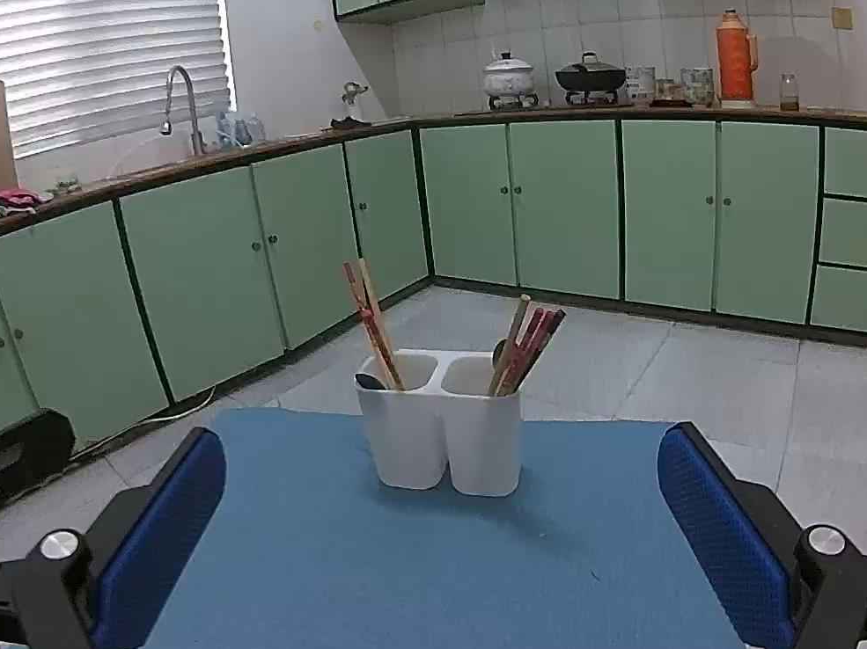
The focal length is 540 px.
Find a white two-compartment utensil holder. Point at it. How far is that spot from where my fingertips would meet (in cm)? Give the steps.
Where the fingertips would meet: at (446, 424), depth ≈ 12.9 cm
White two-compartment utensil holder: at (443, 419), depth ≈ 46.7 cm
Ahead = object depth - fingertip depth = 46.7 - 12.9 = 33.8 cm
Right of the fingertips ≈ 0.0 cm
Down from the fingertips ≈ 9.2 cm
Distance = √(ahead² + right² + down²) = √(33.8² + 0.0² + 9.2²) = 35.0 cm
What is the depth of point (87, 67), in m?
1.626
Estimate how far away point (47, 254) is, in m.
1.203
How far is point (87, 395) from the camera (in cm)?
132.9
